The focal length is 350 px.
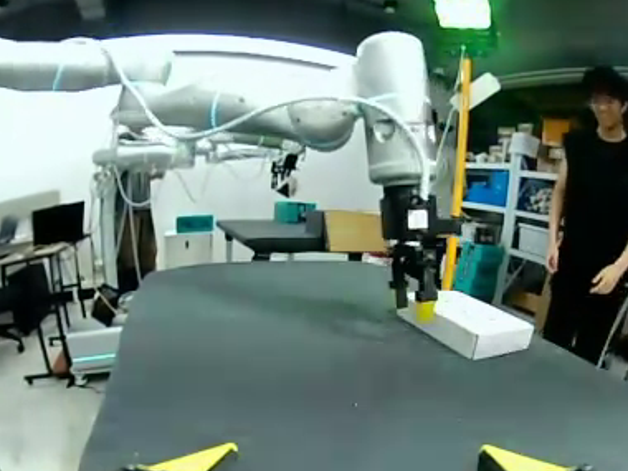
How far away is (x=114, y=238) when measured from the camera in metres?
1.865

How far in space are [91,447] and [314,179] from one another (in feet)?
11.989

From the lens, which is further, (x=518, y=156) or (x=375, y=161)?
(x=518, y=156)

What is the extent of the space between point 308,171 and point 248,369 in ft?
11.357

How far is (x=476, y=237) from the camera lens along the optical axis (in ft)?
9.320

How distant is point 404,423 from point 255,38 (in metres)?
3.421

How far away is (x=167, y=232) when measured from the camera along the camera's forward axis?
3041 mm

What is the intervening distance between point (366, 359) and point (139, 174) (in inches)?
78.69

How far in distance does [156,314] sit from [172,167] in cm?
143.2

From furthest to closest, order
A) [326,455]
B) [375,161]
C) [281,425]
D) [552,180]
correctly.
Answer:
[552,180] → [375,161] → [281,425] → [326,455]

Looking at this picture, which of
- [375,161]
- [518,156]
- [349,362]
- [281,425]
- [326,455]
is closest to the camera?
[326,455]

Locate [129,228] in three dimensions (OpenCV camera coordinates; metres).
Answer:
(-1.183, -0.103, 2.017)

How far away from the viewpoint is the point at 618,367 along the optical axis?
65.73 inches

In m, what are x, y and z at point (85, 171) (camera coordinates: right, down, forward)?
(-2.185, -0.753, 2.780)

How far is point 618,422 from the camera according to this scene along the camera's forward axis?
249mm

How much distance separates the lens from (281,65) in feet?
11.401

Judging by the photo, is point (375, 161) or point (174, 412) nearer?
point (174, 412)

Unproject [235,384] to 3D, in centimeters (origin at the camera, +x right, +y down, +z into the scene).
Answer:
(-9.1, 16.0, 35.1)

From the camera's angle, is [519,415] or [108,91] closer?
[519,415]

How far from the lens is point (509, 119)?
3371 mm

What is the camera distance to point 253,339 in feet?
1.573

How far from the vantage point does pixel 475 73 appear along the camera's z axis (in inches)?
131.80

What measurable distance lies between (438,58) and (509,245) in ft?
7.648
